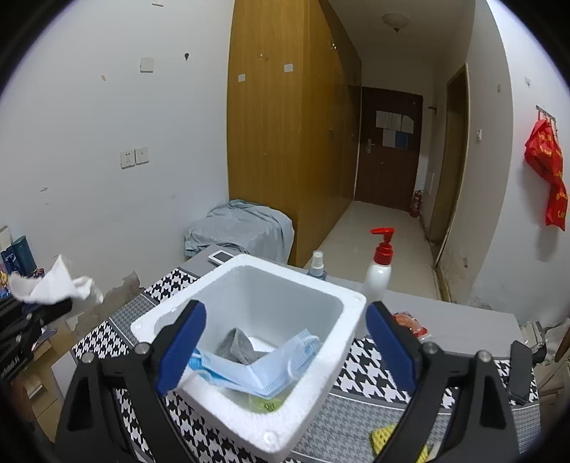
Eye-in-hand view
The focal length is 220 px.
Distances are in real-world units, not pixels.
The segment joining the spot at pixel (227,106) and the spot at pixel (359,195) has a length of 2.87 metres.
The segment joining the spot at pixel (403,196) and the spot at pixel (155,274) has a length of 3.63 metres.
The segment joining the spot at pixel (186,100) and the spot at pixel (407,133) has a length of 3.25 metres.
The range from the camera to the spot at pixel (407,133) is 2.79 metres.
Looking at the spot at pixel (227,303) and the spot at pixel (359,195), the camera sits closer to the spot at pixel (227,303).
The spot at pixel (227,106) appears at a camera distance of 1.33 metres.
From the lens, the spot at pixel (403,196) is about 3.25 metres away.
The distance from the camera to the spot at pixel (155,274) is 1.17 metres.
